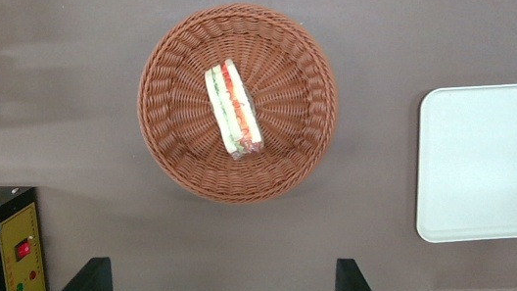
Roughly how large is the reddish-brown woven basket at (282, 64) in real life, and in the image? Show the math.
True span ≈ 29.1 cm
Edges: (237, 4), (237, 202)
Apparent span = 202 − 4 = 198 px
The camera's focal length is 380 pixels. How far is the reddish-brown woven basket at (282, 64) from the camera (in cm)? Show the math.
Distance = focal length × true span ÷ apparent span = 380 × 29.1 ÷ 198 = 55.8 cm
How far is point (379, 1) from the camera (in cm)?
58.1
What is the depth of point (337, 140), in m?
0.62
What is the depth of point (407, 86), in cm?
60.7
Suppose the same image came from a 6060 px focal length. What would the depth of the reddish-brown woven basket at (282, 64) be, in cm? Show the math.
Distance = focal length × true span ÷ apparent span = 6060 × 29.1 ÷ 198 = 890.6 cm
